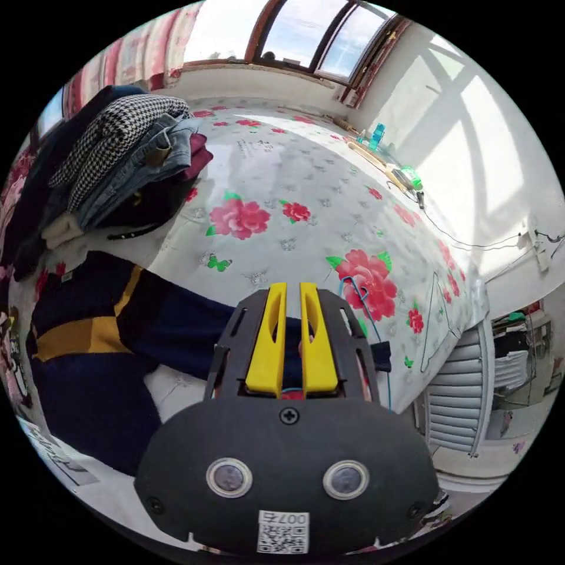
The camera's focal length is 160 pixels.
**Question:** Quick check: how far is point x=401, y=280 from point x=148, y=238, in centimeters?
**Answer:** 68.7 centimeters

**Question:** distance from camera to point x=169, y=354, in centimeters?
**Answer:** 21.9 centimeters

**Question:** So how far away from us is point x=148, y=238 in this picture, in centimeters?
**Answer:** 28.9 centimeters

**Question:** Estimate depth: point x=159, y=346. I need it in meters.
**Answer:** 0.218 meters

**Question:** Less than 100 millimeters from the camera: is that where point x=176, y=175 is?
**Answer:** no

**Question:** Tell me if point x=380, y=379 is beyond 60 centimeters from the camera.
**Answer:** no

